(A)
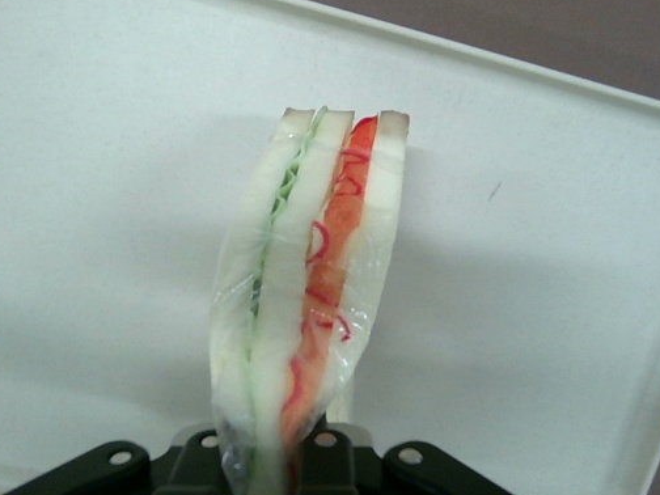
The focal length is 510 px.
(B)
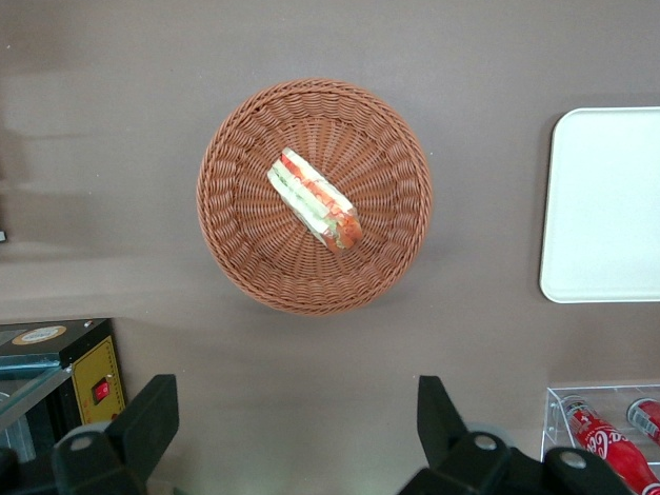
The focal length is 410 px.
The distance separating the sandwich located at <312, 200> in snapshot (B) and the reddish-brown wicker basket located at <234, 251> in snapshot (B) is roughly 150 millimeters.
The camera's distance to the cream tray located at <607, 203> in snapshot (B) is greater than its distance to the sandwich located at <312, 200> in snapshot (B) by 98 millimeters.
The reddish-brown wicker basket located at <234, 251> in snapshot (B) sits 546 millimeters from the camera.
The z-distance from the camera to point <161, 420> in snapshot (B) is 134 millimeters.
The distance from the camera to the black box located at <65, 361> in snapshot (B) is 487 millimeters.
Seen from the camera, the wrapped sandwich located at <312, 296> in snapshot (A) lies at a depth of 135 millimeters.
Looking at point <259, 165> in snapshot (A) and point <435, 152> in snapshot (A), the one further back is point <435, 152> in snapshot (A).
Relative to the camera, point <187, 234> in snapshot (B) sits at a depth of 575 millimeters.
